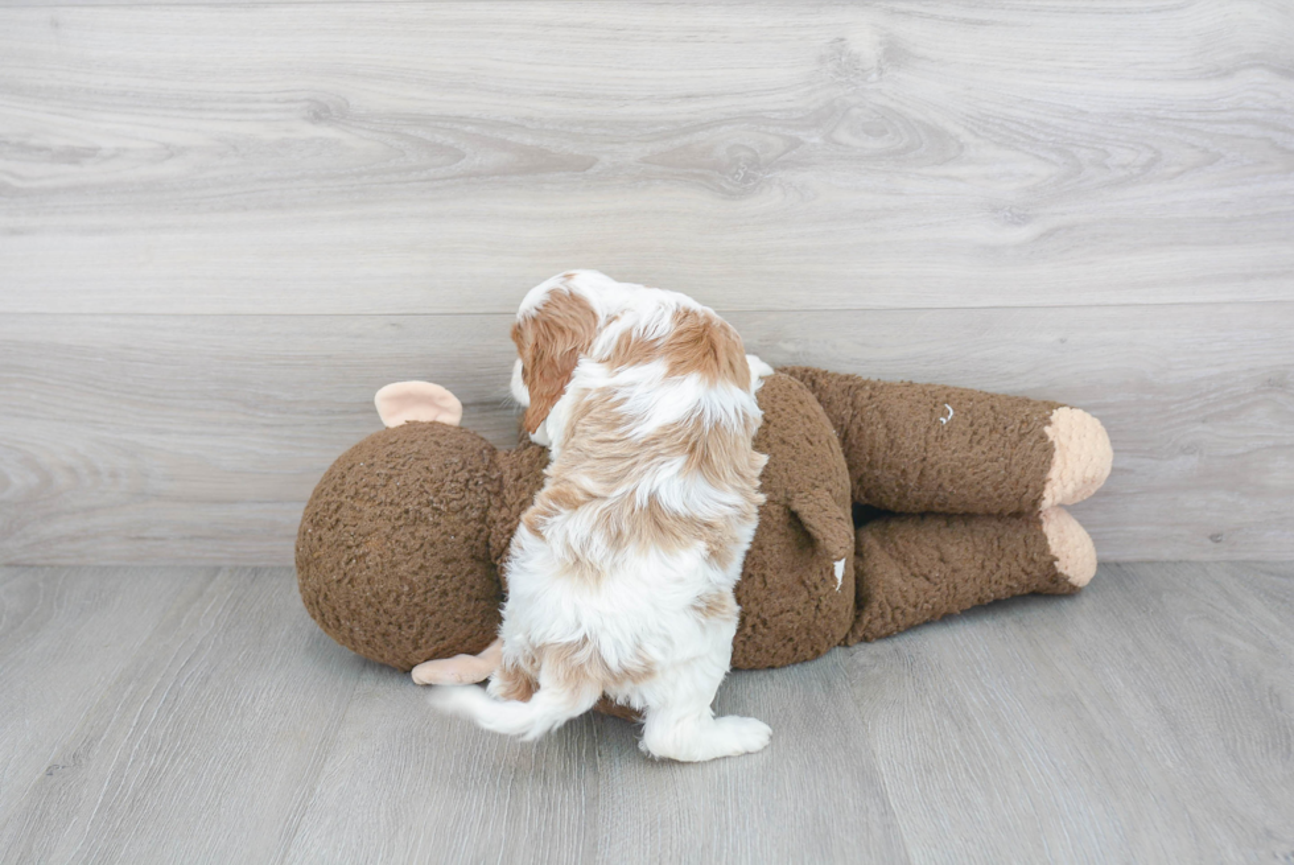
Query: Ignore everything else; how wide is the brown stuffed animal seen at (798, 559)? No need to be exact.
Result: 185 mm or so.
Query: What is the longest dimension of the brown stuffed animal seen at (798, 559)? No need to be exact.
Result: It's 530 mm long.
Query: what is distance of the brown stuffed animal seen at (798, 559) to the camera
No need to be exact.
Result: Its depth is about 825 mm.
